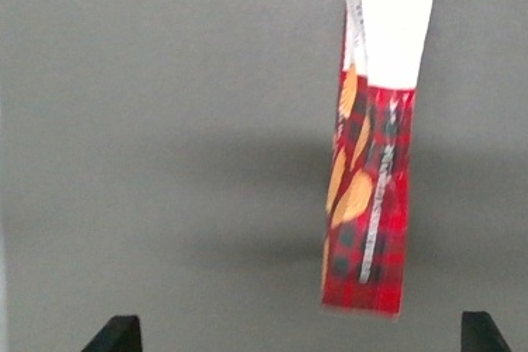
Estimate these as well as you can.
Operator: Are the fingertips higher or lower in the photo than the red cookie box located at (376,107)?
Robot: In the photo, the fingertips appear lower than the red cookie box located at (376,107).
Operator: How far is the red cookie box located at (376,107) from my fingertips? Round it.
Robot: It measures 13 centimetres.
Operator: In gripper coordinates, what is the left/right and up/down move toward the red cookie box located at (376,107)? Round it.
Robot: Move the gripper 3 centimetres right and 5 centimetres up.
